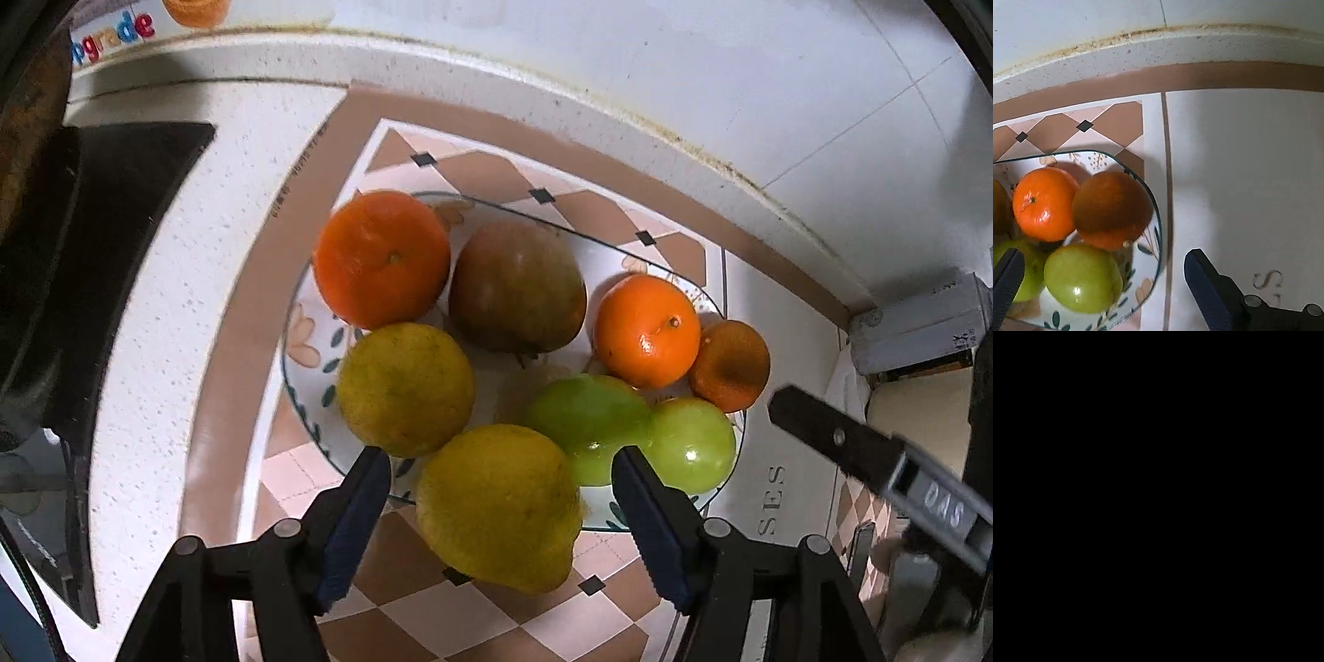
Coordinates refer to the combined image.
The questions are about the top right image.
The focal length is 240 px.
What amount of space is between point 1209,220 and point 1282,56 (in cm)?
20.0

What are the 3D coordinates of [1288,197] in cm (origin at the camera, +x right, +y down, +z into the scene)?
(12.0, 2.5, 19.4)

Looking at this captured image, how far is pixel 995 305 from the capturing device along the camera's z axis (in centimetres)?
6.2

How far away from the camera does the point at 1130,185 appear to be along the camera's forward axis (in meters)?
0.158

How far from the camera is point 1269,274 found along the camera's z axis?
176mm

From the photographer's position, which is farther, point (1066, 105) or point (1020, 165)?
point (1066, 105)

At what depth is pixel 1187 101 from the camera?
0.767 ft

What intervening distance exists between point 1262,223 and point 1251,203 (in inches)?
0.79

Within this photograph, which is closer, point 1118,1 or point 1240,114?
point 1118,1

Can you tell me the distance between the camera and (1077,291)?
5.39 inches

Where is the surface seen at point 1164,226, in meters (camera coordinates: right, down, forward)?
(0.006, 0.051, 0.199)

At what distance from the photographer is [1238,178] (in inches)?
8.08

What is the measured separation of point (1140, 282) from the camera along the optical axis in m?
0.165

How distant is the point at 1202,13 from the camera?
19.4cm

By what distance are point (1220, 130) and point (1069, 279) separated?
0.179 meters

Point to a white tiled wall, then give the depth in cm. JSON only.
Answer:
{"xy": [1067, 3], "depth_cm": 16.6}

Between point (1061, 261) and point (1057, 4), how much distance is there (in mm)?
215

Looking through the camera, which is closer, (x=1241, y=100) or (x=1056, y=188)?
(x=1056, y=188)
